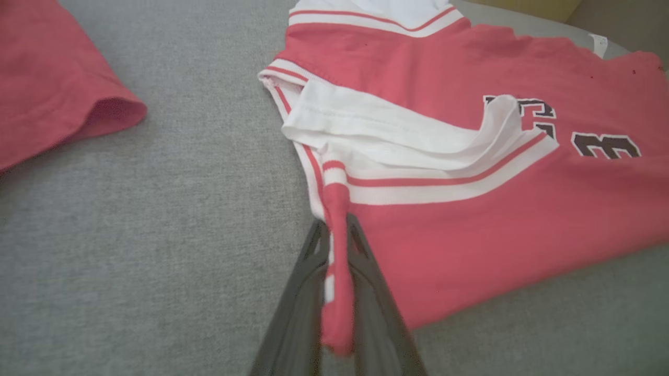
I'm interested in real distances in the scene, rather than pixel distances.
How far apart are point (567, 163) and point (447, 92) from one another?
0.289 ft

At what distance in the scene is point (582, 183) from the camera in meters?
0.15

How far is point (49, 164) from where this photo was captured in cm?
11.4

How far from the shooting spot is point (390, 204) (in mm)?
119

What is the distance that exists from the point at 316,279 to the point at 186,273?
0.06m

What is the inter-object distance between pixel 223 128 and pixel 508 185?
6.35 inches

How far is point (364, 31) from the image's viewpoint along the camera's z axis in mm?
191

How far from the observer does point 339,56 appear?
0.18m

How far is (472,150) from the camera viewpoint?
0.447 feet

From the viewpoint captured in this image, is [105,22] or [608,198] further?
[105,22]

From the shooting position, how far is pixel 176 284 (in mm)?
102

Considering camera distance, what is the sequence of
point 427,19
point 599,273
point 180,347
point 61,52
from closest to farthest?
point 180,347 → point 61,52 → point 599,273 → point 427,19

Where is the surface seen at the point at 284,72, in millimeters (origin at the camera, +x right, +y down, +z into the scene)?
(-31, -78, 156)

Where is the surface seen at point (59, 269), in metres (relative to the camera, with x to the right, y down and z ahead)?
(-0.110, 0.028, 0.096)

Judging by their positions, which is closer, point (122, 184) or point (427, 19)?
point (122, 184)

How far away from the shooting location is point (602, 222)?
143 millimetres

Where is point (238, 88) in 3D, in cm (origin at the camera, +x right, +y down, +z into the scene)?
(-5.9, -6.9, 15.7)

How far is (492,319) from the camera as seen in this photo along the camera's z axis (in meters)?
0.12

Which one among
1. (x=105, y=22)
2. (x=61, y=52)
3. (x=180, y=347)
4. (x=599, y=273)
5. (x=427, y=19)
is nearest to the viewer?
(x=180, y=347)

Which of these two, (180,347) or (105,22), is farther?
(105,22)

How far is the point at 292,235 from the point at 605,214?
0.19 meters

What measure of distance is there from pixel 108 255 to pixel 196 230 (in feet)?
0.12

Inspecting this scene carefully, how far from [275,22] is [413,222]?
0.20 meters
